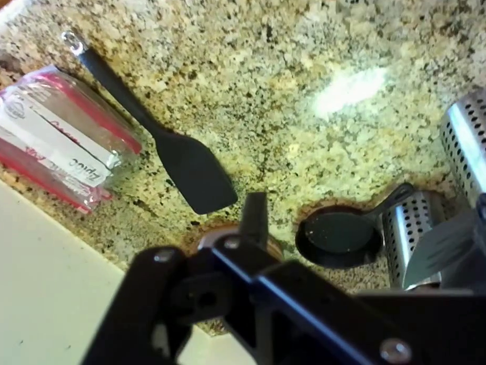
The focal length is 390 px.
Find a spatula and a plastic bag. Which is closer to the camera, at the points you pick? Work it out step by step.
Spatula: at (192, 170), depth ≈ 63.9 cm
Plastic bag: at (51, 137), depth ≈ 53.2 cm
Compare the depths: 53.2 < 63.9
Closer: plastic bag
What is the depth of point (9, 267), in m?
0.531
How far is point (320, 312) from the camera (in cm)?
8.2
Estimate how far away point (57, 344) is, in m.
0.551
